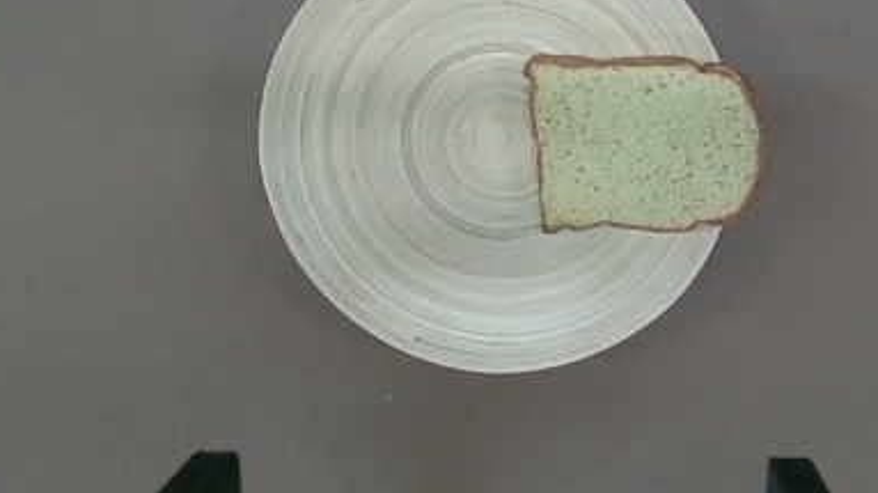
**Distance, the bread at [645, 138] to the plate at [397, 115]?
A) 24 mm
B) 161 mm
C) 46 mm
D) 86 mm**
B

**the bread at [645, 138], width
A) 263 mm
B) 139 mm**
B

